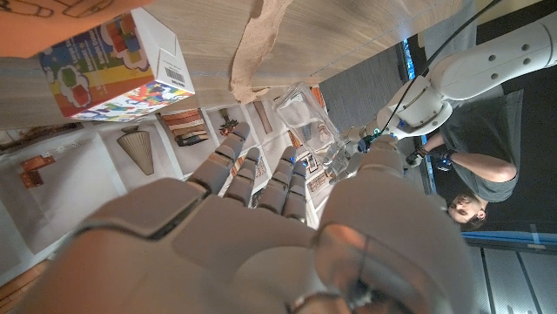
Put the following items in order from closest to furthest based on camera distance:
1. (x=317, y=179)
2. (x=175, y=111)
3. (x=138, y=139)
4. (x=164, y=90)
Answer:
(x=164, y=90), (x=138, y=139), (x=175, y=111), (x=317, y=179)

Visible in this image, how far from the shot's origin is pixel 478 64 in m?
0.268

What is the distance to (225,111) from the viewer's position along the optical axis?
2.588ft

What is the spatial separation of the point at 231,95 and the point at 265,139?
27.5 centimetres

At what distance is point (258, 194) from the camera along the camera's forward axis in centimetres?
84.4

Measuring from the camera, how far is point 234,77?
1.661ft

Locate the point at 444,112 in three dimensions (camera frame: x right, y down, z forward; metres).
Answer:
(0.273, -0.078, 0.327)

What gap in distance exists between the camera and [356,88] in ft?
6.472

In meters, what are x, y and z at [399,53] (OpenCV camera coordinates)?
(1.033, -0.887, 1.701)

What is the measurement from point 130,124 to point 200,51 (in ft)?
1.145

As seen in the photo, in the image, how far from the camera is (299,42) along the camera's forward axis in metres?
0.457

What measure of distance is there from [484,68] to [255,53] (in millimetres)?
387

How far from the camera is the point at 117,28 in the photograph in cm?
20.9

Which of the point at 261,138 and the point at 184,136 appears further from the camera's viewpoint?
the point at 261,138

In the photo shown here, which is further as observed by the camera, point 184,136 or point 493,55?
point 184,136

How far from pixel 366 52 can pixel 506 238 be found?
2.055m

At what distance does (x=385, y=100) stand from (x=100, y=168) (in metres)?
2.071

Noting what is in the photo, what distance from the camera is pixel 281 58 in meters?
0.515

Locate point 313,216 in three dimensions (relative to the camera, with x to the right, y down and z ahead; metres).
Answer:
(0.180, 0.280, 1.102)

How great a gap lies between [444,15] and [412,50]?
126.3cm

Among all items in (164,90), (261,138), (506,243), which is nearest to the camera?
(164,90)

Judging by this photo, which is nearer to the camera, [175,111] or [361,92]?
[175,111]

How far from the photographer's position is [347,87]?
6.628 ft
